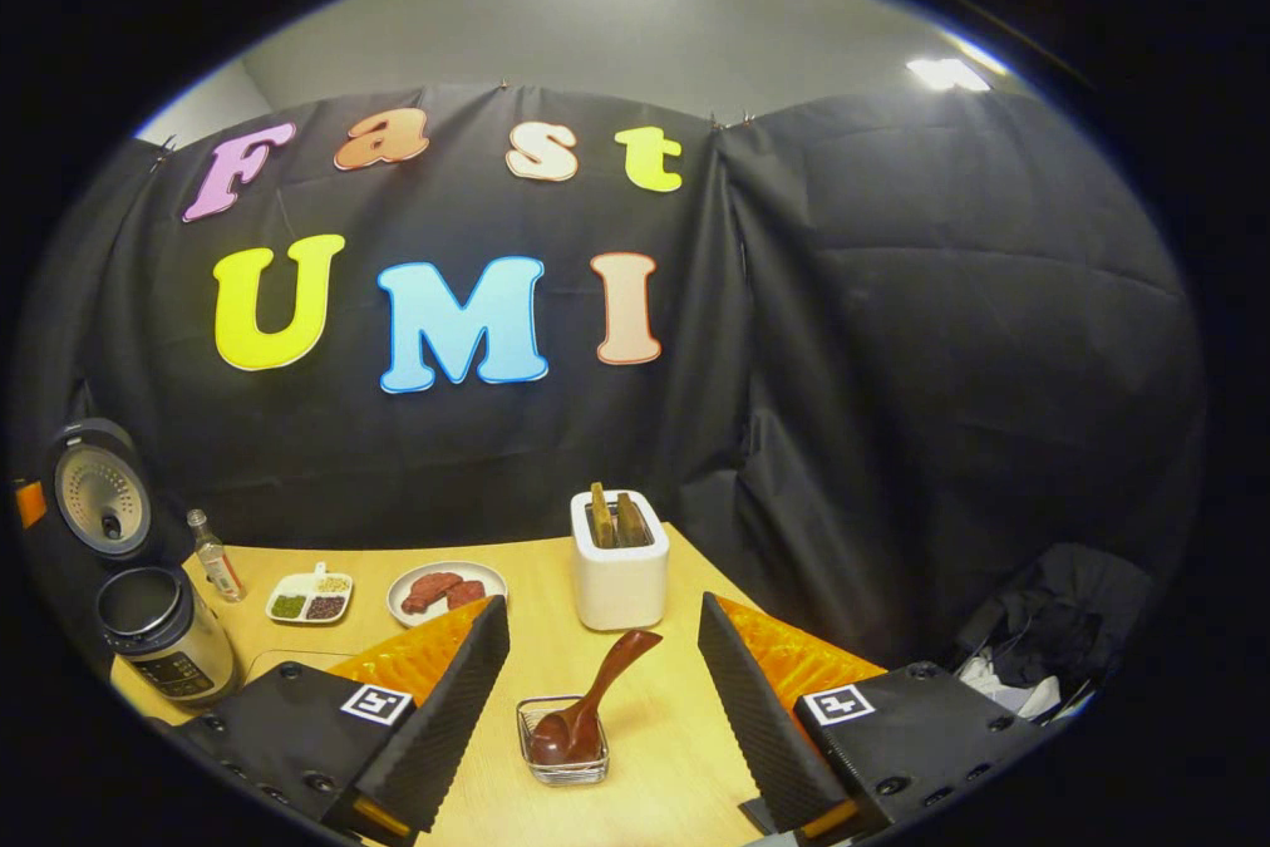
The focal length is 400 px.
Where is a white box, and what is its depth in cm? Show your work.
Location: (619, 576)
Edge pixels: (574, 559), (668, 553)
Apparent size = sqrt((668 - 574)**2 + (559 - 553)**2) = 94 px
True size ~ 11.9 cm
Depth = focal length * true size / apparent size = 400 * 11.9 / 94 = 50.6 cm
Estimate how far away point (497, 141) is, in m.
0.724
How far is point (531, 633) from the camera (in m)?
0.510
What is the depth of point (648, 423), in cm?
100.4
